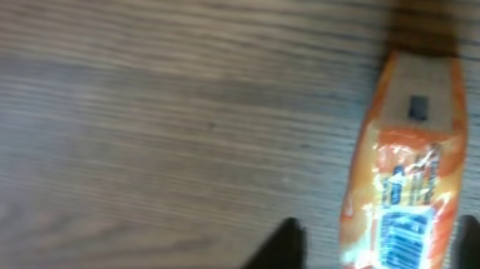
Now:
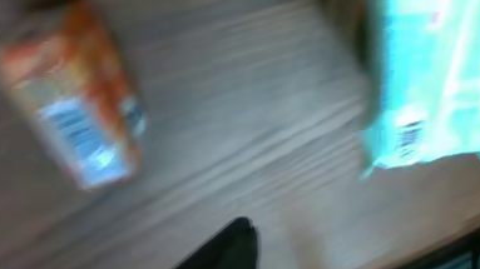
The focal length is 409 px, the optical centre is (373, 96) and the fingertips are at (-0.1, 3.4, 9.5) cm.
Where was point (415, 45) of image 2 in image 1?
out of view
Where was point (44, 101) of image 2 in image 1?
[390, 200]
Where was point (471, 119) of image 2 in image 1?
out of view
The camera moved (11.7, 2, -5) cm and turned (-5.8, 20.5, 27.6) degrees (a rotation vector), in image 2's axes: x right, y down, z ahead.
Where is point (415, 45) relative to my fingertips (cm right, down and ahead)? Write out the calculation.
Same point in image 1: out of view, so can't triangulate
Depth ≈ 15.3 cm
Right of the camera = (x - centre x) × depth / focal length = (415 - 373) × 15.3 / 409 = 1.6 cm
Down from the camera = (y - centre y) × depth / focal length = (45 - 96) × 15.3 / 409 = -1.9 cm
Offset = (right, down, depth) - fingertips = (1.6, -1.9, 15.3) - (-0.1, 3.4, 9.5) = (1.7, -5.3, 5.8) cm
Between the fingers? no
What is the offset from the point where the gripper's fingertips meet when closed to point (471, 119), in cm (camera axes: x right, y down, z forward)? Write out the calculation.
Same point in image 1: out of view, so can't triangulate
Depth ≈ 17.9 cm
Right of the camera = (x - centre x) × depth / focal length = (471 - 373) × 17.9 / 409 = 4.3 cm
Down from the camera = (y - centre y) × depth / focal length = (119 - 96) × 17.9 / 409 = 1.0 cm
Offset = (right, down, depth) - fingertips = (4.3, 1.0, 17.9) - (-0.1, 3.4, 9.5) = (4.4, -2.4, 8.4) cm
Between the fingers? no
